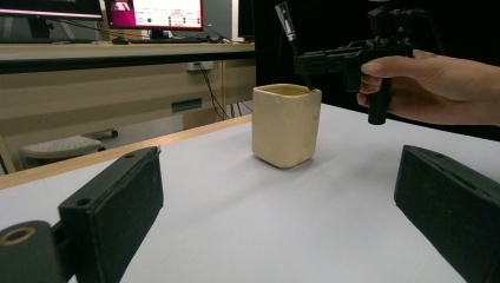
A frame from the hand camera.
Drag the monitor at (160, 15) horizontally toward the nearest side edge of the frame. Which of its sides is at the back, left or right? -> right
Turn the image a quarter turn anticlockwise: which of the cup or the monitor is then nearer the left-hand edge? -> the monitor
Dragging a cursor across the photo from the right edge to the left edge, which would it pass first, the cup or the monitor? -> the cup
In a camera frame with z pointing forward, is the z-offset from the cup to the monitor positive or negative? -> positive
